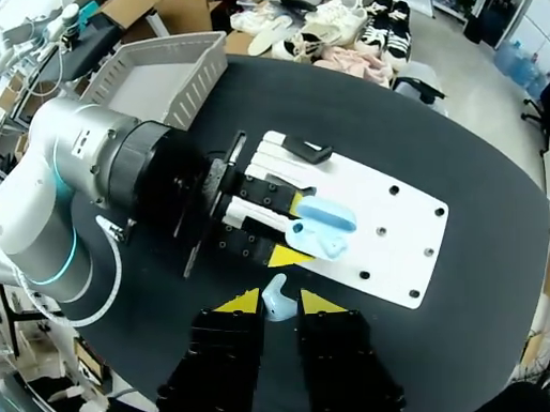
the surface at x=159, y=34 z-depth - 0.946 metres
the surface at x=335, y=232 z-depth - 0.168 metres
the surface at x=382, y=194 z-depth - 0.282 metres
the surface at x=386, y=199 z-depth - 0.280 metres
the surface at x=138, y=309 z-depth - 0.297 metres
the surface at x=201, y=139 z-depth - 0.349 metres
